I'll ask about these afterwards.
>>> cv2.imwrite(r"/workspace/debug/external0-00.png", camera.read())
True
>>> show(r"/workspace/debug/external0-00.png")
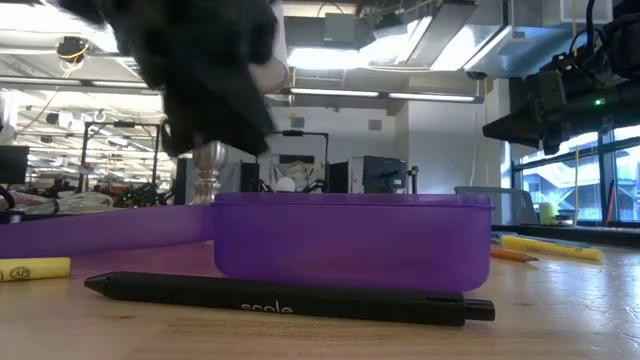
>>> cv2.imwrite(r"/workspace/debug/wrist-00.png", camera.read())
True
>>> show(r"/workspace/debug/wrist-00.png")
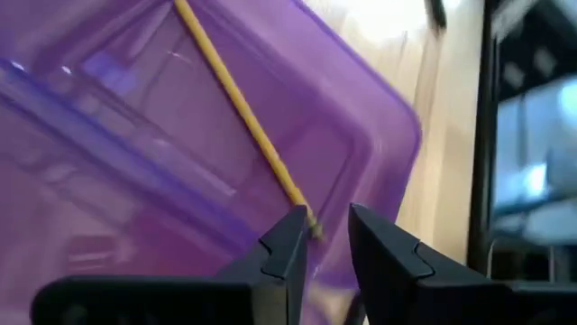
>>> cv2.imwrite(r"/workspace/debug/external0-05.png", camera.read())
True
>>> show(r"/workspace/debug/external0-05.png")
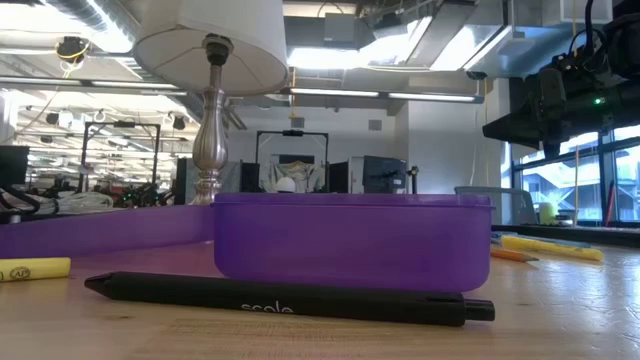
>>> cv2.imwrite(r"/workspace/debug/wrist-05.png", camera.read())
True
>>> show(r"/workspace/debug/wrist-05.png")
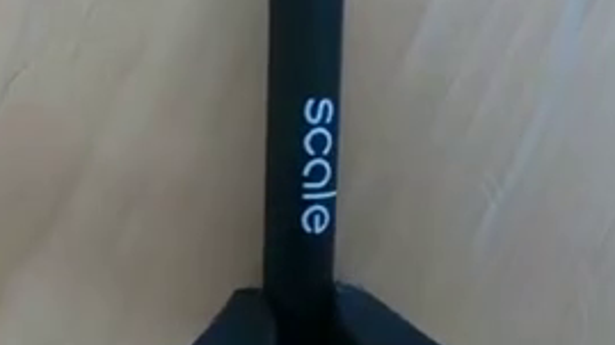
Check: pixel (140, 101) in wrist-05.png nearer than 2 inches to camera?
no
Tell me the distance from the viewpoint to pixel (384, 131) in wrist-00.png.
9.8 inches
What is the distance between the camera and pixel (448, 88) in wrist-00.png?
12.4 inches
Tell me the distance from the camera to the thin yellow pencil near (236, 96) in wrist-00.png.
7.4 inches
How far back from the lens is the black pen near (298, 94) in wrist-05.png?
3.9 inches
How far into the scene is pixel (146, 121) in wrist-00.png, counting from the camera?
6.4 inches
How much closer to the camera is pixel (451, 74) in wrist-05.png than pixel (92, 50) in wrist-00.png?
1.8 inches
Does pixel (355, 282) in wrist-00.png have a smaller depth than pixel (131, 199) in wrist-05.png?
no
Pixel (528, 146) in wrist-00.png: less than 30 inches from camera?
yes
